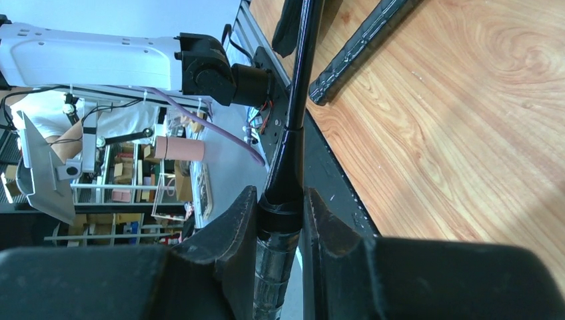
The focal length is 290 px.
Question: Do you think the point at (428, 56) or the point at (133, 25) is closer to the camera?
Answer: The point at (428, 56).

Question: Do you think the point at (72, 131) or the point at (131, 219) is closer to the camera?
Answer: The point at (72, 131).

Question: Do you think the point at (160, 185) or the point at (352, 44) is closer to the camera?
Answer: The point at (352, 44).

Question: What's the camera depth reading for the point at (114, 121)?
Answer: 1351 mm.

Question: The point at (131, 219) from the point at (428, 56), distance?
Answer: 4633 mm.

Question: Measure how far the point at (114, 121) and the point at (352, 44) are from each other.
Answer: 1374 mm.

